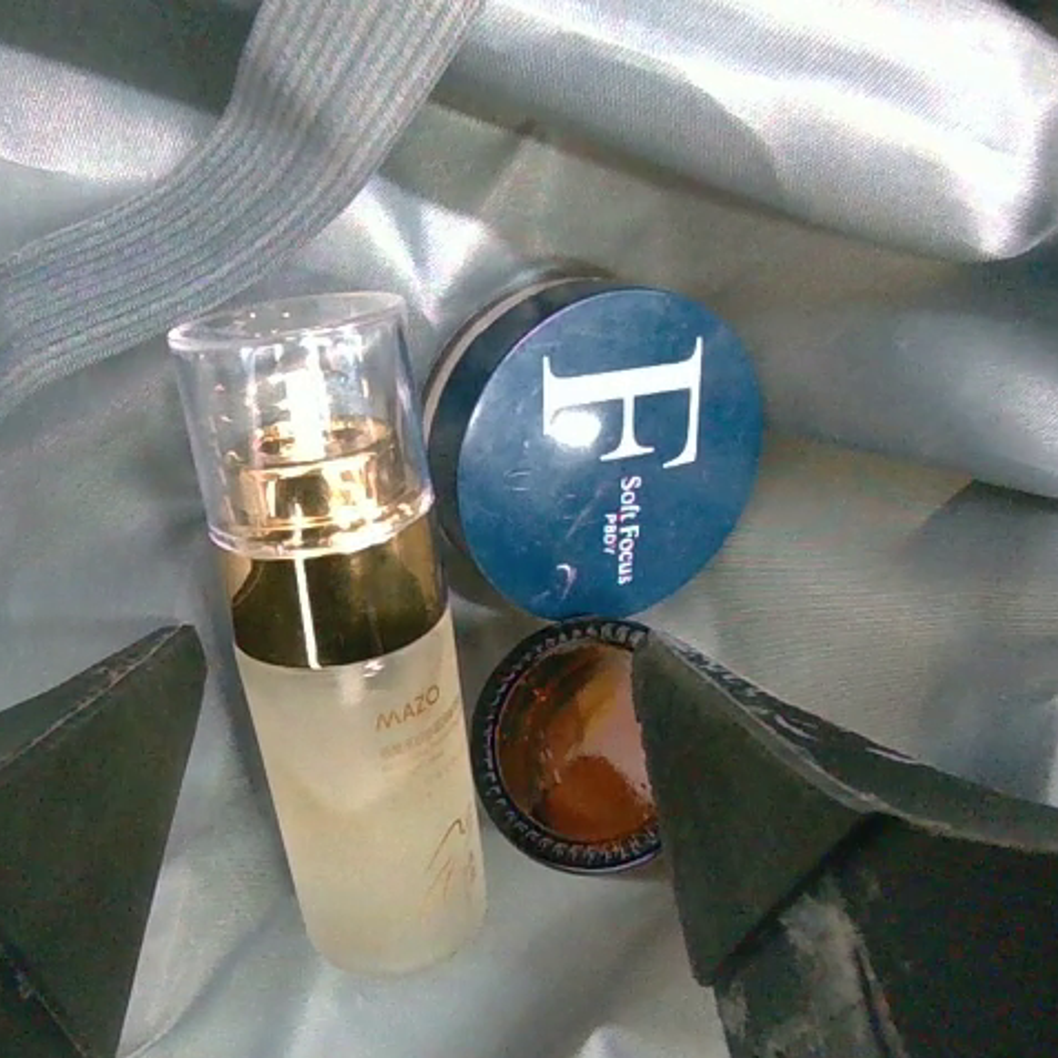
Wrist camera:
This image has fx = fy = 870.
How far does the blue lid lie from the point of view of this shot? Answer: approx. 152 mm
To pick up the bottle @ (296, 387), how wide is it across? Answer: approx. 35 mm
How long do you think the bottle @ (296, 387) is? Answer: approx. 120 mm
